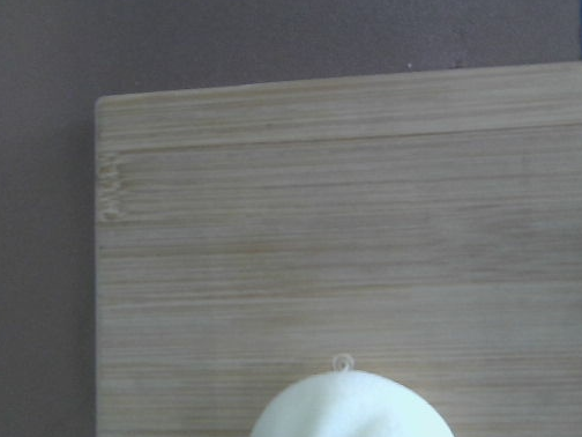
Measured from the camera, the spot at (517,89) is 15.8 centimetres away.
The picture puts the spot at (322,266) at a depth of 16.2 centimetres.
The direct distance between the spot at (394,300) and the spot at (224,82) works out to 9.5 centimetres.
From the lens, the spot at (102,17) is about 19.8 centimetres away.
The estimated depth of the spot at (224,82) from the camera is 18.9 centimetres.
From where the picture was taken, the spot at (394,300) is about 15.8 centimetres away.
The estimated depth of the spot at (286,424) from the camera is 13.5 centimetres.
